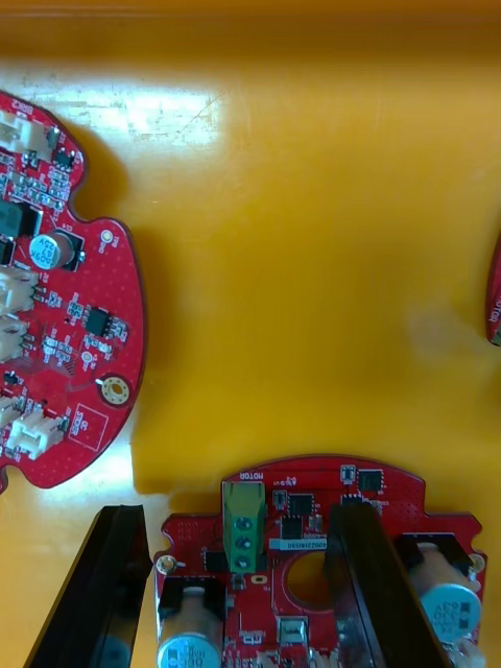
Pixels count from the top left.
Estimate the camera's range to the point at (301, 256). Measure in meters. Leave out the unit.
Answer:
0.091
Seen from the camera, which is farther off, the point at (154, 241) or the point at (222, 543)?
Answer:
point at (222, 543)
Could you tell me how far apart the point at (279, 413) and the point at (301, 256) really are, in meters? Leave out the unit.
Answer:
0.040
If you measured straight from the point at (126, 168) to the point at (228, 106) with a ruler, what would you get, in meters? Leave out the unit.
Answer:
0.024
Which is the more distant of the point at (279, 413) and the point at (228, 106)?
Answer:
point at (279, 413)
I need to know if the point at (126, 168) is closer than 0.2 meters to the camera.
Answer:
yep
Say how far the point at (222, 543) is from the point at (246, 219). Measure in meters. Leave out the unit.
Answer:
0.085
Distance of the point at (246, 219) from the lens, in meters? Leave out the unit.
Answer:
0.088
